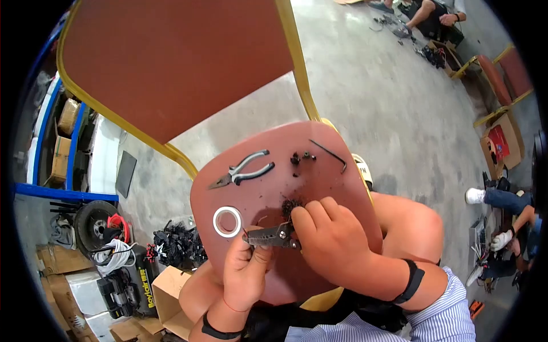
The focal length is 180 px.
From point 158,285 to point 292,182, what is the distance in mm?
766

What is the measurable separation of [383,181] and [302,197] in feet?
1.943

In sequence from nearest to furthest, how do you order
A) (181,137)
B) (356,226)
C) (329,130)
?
(356,226), (329,130), (181,137)

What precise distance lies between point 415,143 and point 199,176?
98.0 centimetres

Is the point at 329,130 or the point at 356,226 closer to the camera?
the point at 356,226

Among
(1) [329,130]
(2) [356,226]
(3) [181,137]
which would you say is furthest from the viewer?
(3) [181,137]

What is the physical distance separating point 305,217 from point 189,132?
945 millimetres

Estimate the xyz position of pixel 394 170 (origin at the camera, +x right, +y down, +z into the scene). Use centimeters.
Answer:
(56.6, -1.5, 71.9)

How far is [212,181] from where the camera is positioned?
1.215 feet

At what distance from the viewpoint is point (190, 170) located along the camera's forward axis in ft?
1.459

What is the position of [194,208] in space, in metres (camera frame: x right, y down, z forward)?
(-0.202, 0.082, 0.380)

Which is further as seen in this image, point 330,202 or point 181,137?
point 181,137

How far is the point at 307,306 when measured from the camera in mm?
469

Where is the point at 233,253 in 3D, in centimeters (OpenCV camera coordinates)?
(-6.0, 10.8, 21.4)

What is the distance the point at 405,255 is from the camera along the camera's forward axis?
23.0 cm

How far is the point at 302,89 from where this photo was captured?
15.01 inches

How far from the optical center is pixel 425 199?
2.214 feet

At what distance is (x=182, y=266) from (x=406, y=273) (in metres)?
1.020

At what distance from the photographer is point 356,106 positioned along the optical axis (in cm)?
79.4

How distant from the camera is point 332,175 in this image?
33.9 cm

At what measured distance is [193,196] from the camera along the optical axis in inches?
15.20

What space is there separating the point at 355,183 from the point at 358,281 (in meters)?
0.199
